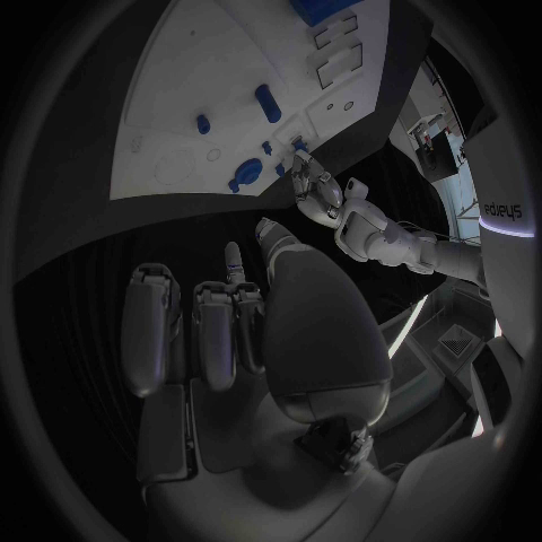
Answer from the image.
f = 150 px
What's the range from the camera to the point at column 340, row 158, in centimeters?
about 48.0 cm
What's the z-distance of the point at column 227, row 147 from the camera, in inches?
about 7.4 in
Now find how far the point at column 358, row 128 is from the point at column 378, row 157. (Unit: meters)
about 1.072 m
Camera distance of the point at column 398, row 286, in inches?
about 38.5 in
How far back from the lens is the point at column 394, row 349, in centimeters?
about 121.6 cm
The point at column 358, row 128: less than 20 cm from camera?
no
